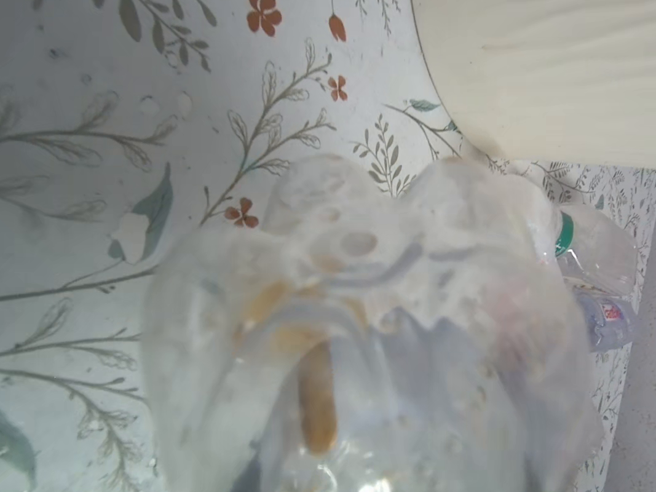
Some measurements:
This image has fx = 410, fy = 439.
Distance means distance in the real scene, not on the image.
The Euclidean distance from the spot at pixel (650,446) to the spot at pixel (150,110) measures 79.1 cm.
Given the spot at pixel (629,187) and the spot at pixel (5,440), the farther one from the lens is the spot at pixel (629,187).
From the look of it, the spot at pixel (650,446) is 58.9 cm from the camera.
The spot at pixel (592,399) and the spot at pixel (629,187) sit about 27.5 cm from each other.
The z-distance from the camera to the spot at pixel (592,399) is 49.6 cm.
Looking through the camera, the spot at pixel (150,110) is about 15.6 cm away.
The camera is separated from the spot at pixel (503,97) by 21.2 cm.
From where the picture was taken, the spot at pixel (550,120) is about 20.3 cm away.
